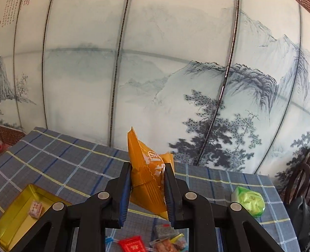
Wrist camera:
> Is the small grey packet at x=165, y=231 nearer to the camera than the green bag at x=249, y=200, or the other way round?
small grey packet
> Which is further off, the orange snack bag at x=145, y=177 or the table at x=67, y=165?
table
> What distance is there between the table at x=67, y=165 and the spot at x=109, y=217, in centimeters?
54.0
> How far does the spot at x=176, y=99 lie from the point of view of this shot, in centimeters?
68.0
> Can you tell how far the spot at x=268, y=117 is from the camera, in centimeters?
67.6
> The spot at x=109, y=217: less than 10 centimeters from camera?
Yep
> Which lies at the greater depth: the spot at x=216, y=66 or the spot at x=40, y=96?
spot at x=40, y=96
